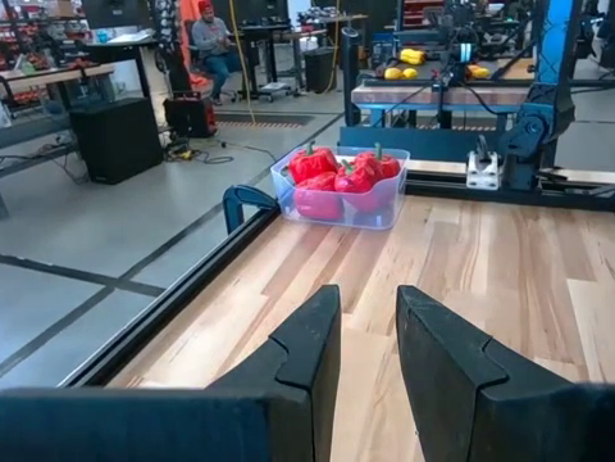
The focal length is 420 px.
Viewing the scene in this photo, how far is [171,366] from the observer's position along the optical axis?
1.306 feet

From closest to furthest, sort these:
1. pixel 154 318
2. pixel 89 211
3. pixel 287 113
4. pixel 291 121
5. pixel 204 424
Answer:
pixel 204 424 < pixel 154 318 < pixel 89 211 < pixel 291 121 < pixel 287 113

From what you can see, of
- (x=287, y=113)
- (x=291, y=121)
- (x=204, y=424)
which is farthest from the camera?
(x=287, y=113)

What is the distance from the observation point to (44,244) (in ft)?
8.422

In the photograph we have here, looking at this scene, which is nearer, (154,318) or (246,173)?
(154,318)

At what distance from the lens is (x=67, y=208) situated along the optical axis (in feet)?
9.936

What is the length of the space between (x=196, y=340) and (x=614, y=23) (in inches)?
76.70

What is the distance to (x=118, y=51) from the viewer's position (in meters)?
3.592

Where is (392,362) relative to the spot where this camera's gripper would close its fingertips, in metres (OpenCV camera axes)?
(0.061, 0.101, 0.268)

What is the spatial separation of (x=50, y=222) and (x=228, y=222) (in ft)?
8.739

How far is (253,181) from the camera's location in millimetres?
3204

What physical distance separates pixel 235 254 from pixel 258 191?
0.428 ft

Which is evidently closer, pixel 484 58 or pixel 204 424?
pixel 204 424

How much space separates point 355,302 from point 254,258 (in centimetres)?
16.7

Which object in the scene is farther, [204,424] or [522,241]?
[522,241]

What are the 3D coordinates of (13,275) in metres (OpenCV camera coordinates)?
(-1.545, 0.233, 2.273)

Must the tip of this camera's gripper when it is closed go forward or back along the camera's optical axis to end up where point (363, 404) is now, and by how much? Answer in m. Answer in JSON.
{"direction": "forward", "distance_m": 0.230}

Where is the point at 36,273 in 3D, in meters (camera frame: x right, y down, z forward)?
(-1.423, 0.227, 2.266)

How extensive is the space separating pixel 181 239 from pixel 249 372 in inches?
98.77

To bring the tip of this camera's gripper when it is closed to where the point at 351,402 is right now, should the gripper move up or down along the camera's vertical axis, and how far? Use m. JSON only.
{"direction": "down", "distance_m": 0.122}

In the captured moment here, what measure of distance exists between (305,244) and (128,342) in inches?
10.15

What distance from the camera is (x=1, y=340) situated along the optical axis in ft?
5.911

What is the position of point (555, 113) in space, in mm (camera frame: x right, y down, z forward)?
(348, -165, 559)

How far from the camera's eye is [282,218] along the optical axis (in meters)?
0.660

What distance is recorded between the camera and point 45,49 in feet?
11.291

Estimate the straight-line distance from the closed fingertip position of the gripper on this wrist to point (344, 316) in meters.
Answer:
0.341

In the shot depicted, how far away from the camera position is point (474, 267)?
49.7 cm
